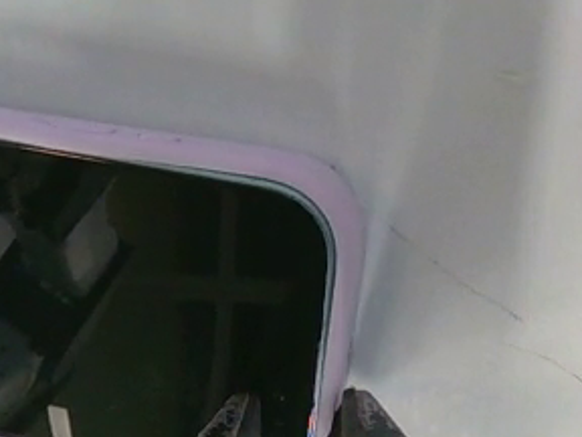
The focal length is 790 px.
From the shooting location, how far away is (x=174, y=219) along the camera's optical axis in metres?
0.15

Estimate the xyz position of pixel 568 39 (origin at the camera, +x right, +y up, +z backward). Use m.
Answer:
(0.041, 0.026, -0.119)

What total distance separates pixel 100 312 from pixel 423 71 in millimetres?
83

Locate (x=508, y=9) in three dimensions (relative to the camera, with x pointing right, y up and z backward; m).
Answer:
(0.032, 0.031, -0.121)

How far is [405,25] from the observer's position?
0.414 ft

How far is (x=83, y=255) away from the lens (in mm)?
161

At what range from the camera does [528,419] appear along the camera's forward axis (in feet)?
0.48

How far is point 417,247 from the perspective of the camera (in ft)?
0.46

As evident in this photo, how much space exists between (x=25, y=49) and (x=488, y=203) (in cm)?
8.8

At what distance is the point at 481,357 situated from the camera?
143 millimetres

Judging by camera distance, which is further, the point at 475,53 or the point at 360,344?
the point at 360,344

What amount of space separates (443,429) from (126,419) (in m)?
0.07

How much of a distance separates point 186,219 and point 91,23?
0.04m

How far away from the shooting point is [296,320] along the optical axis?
0.15 m

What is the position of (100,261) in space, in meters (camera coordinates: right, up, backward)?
(-0.038, -0.009, -0.160)

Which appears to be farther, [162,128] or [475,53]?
[162,128]

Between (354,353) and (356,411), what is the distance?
28mm

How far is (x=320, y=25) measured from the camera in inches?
5.13

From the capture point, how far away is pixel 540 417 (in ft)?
0.47
